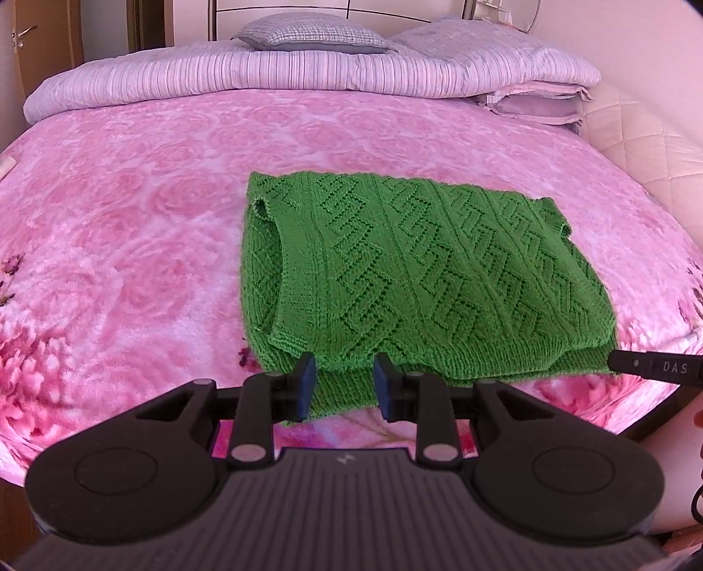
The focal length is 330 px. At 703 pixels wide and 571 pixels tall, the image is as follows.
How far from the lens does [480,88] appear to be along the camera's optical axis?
29.59 inches

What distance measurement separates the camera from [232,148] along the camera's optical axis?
48.7cm

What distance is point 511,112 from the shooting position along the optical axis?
0.82m

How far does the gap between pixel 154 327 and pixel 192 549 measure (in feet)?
0.80

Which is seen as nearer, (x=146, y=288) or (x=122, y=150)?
(x=146, y=288)

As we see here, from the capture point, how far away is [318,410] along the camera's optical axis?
0.20 m

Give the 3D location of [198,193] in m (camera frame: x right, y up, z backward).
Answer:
(-0.190, 0.117, -0.383)

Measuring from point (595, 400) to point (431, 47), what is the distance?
112.0 centimetres

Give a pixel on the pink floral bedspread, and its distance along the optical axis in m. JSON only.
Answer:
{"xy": [131, 245], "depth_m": 0.301}

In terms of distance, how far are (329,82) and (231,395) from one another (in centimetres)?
82.9

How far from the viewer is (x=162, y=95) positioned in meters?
0.66

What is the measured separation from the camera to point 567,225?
36.5 cm

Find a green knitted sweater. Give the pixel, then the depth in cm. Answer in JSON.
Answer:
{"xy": [421, 272], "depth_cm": 28.0}

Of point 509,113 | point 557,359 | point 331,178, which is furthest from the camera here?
point 509,113

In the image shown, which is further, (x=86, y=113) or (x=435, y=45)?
(x=435, y=45)

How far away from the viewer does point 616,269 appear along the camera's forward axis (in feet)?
1.23

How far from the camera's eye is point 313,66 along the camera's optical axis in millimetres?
690

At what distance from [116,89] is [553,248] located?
105.8cm

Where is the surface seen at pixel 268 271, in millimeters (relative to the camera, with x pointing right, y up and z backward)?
(-68, 11, -279)
